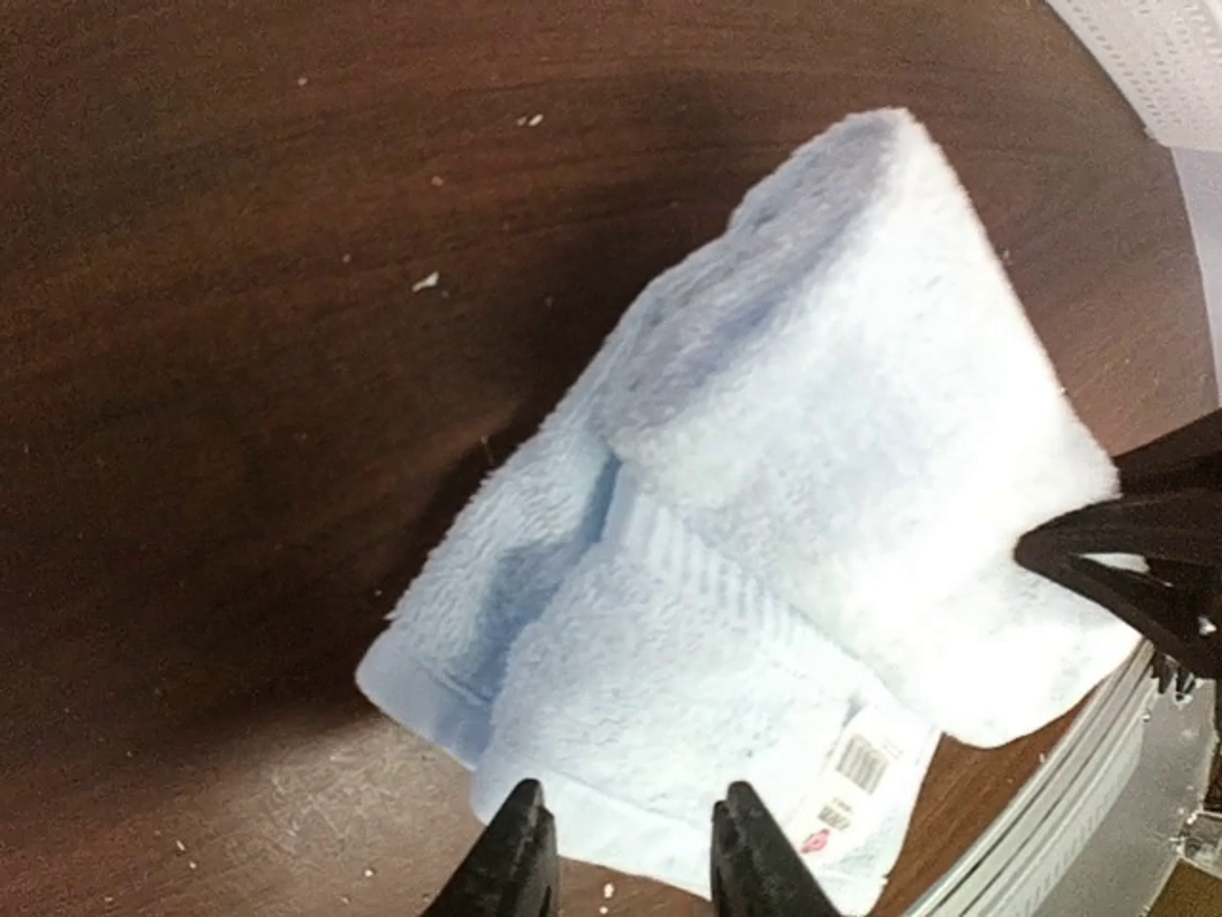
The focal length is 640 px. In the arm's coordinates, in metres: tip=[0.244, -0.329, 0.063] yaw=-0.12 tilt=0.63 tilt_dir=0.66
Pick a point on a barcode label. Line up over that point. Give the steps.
Barcode label: pixel (863, 763)
Going straight down, the gripper lands at: (564, 744)
Error right in the picture ≈ 0.091 m
Error up in the picture ≈ -0.028 m
Picture right, in the arm's axes = (cos(yaw), sin(yaw)) = (cos(-0.12), sin(-0.12)) = (0.993, -0.120)
Picture up, in the arm's axes = (-sin(yaw), cos(yaw)) = (0.120, 0.993)
Move = error right * picture right + error up * picture up = 0.091 * (0.993, -0.120) + (-0.028) * (0.120, 0.993) = (0.087, -0.039) m
Target = tip + move = (0.244, -0.329) + (0.087, -0.039) = (0.331, -0.368) m
Distance to move = sqrt(0.087^2 + (-0.039)^2) = 0.095 m
Lined up to begin with (within 0.02 m)? 0.095 >= 0.02, so no
